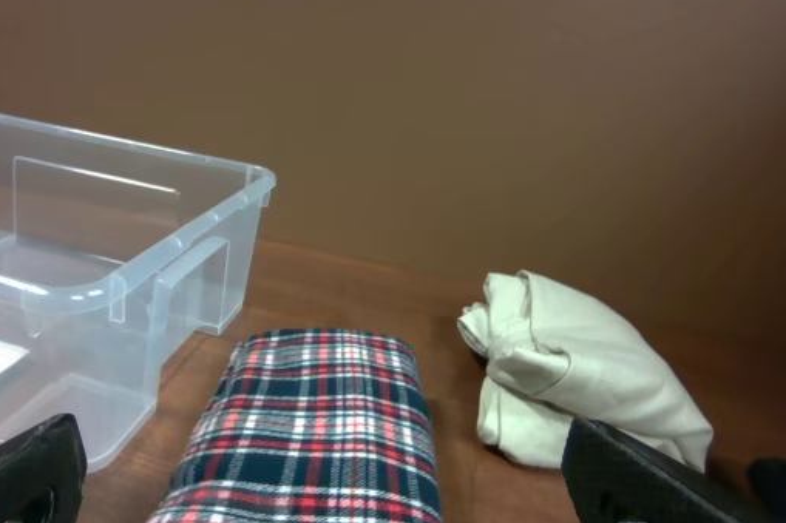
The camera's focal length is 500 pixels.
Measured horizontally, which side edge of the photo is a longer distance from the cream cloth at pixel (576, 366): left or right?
Left
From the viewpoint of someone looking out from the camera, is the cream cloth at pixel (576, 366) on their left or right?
Right
